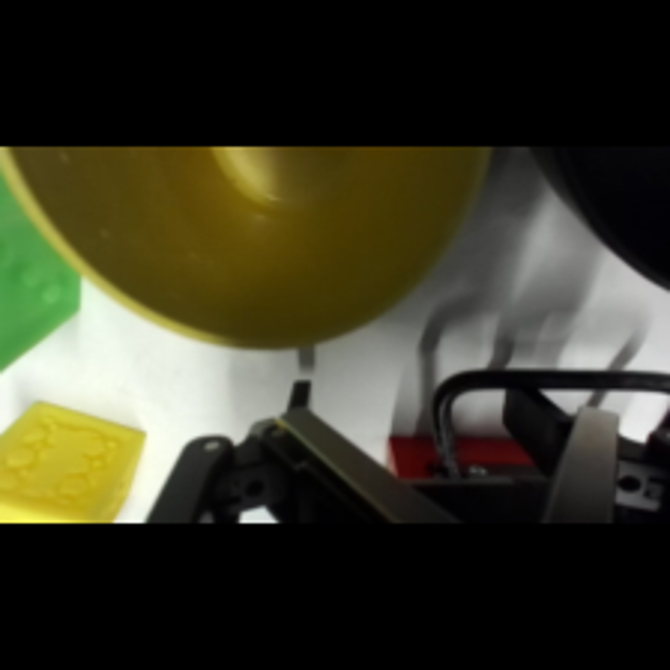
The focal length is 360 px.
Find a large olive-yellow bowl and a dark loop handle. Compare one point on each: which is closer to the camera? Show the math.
Large olive-yellow bowl: pixel (255, 240), depth ≈ 11.5 cm
Dark loop handle: pixel (501, 387), depth ≈ 13.6 cm
Comparison: 11.5 < 13.6
Closer: large olive-yellow bowl
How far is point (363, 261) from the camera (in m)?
0.088
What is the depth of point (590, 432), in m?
0.093
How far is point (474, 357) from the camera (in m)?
0.176
